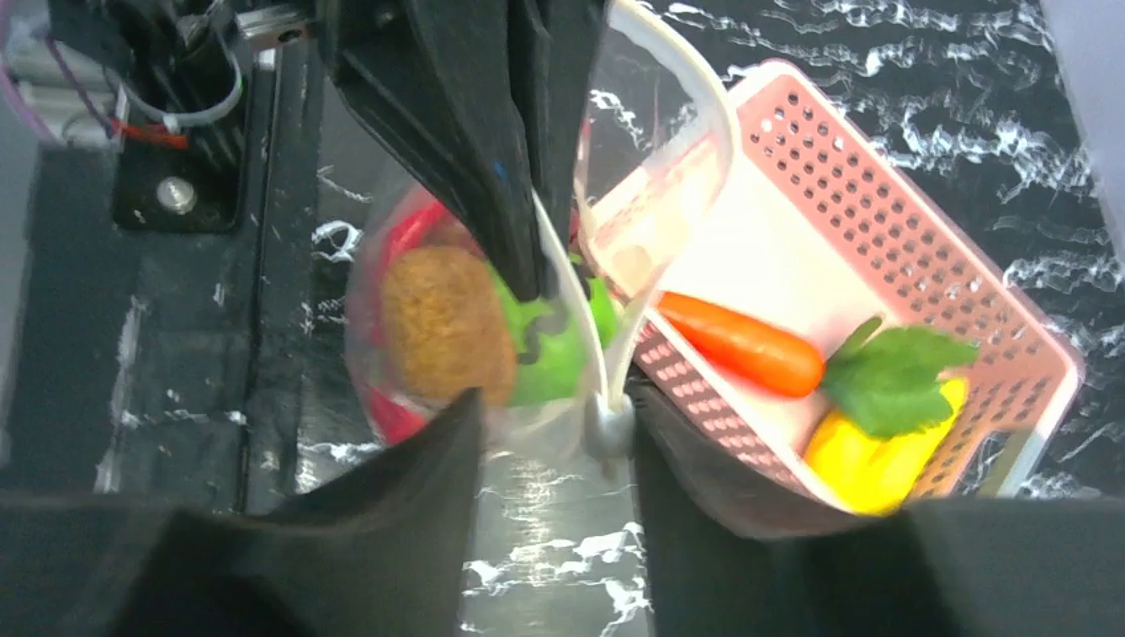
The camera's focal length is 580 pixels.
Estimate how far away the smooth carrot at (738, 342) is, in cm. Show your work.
Physical size: about 3.7 cm
Opposite edges: (728, 368), (750, 317)
Apparent size = sqrt((750 - 728)^2 + (368 - 317)^2) = 56 px
Distance = focal length * physical size / apparent size = 580 * 3.7 / 56 = 38.3 cm
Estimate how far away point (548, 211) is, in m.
0.144
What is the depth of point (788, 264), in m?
0.440
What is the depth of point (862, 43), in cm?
52.5
